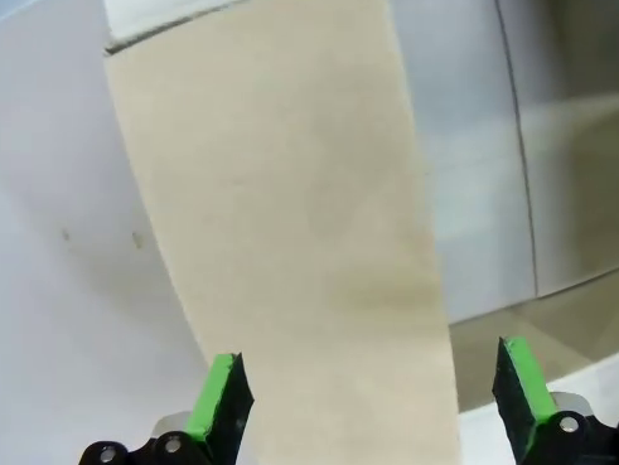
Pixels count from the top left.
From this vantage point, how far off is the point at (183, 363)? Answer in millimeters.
350
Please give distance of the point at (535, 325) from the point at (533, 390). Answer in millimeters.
239
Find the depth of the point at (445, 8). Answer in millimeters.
269
